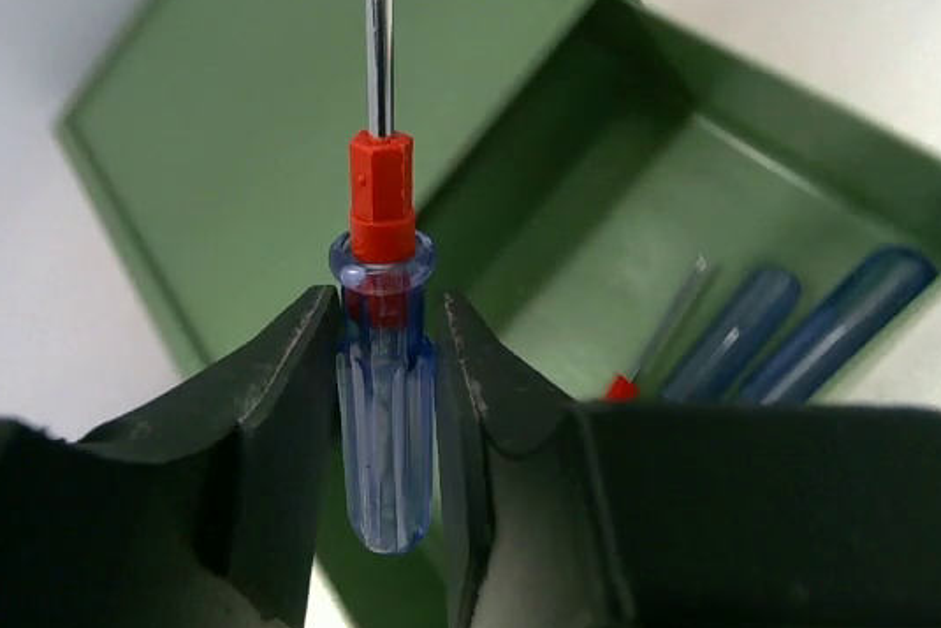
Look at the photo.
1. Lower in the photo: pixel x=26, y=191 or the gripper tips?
the gripper tips
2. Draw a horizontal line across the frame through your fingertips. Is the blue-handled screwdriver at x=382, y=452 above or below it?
below
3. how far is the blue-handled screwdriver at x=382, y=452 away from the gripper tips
31 millimetres
